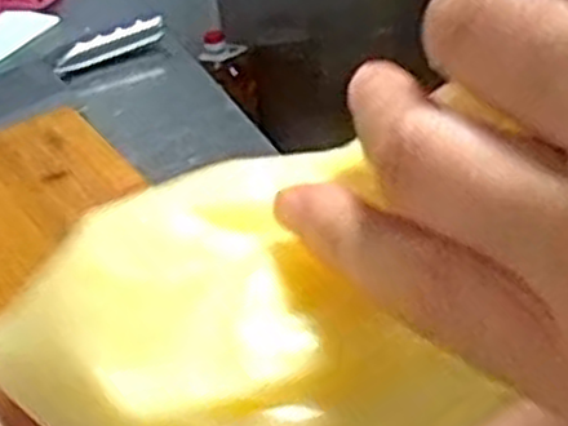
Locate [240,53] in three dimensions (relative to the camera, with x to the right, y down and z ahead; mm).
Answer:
(-105, -386, 2372)

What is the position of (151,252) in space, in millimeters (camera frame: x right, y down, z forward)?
(-26, 8, 188)

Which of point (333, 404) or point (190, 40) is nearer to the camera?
point (333, 404)

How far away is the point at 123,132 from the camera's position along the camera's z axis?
73.5 cm

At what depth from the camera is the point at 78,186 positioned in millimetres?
653

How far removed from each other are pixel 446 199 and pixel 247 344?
4.5 cm

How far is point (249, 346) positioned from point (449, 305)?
39mm

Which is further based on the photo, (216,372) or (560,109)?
(216,372)

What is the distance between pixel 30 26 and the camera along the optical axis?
0.951 m

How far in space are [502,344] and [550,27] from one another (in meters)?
0.045

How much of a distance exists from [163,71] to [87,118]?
0.145m

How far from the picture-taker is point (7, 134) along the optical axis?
700 millimetres

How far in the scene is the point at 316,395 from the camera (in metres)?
0.166

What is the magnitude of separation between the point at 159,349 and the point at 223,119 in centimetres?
57.4

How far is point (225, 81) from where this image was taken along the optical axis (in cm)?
231.9

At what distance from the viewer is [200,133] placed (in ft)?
2.386

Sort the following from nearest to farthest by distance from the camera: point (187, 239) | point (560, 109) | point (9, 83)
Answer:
point (560, 109) → point (187, 239) → point (9, 83)

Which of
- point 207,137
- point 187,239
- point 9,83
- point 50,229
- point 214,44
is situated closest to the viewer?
point 187,239

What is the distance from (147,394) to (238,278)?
0.094ft

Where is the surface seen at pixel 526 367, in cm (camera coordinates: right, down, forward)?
(3.4, 2.2, 14.4)

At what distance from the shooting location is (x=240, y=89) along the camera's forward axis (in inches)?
93.22

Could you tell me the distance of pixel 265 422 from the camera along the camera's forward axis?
6.47 inches

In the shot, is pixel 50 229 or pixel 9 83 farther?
pixel 9 83
